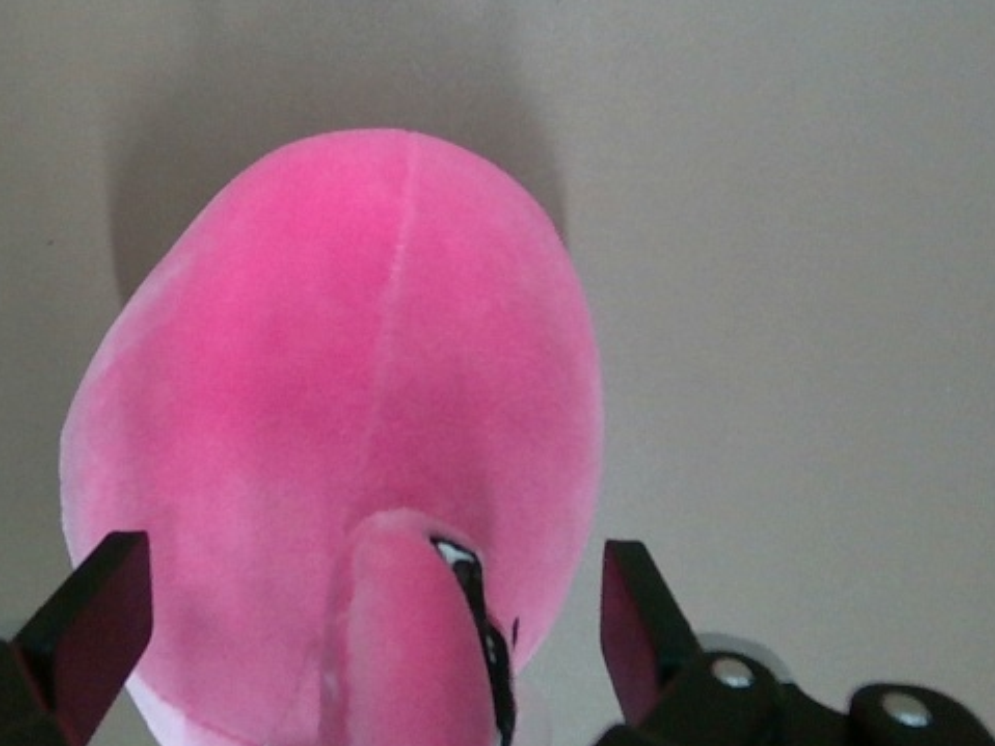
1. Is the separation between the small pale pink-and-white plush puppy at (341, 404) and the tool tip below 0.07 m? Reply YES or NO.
YES
